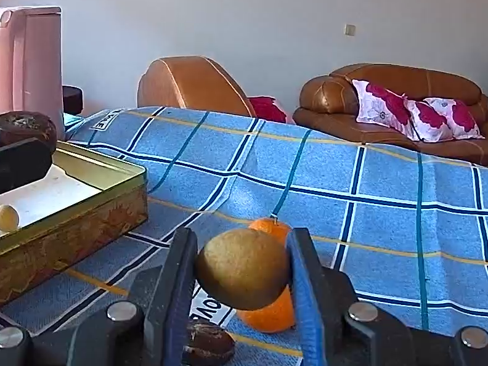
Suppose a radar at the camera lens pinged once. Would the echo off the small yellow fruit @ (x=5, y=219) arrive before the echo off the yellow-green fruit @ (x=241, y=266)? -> No
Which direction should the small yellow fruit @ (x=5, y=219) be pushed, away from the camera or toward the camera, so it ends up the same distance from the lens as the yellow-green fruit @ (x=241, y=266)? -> Toward the camera
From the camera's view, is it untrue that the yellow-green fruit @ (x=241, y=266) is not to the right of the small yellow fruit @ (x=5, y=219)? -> Yes
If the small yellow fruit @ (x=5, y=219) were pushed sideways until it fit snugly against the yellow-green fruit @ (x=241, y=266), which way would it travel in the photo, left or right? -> Right
